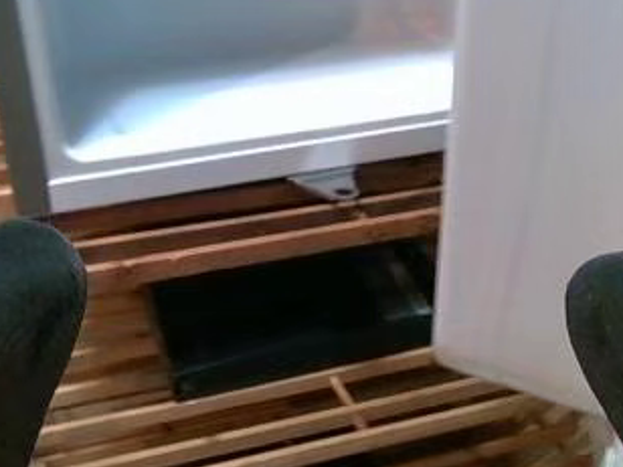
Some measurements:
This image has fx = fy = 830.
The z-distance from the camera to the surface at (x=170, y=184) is 515 mm.
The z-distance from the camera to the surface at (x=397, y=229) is 521 mm.
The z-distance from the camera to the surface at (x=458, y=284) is 285 mm.
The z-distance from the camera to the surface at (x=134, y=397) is 665 mm.
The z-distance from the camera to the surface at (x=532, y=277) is 273 mm.
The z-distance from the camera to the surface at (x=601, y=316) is 98 mm.
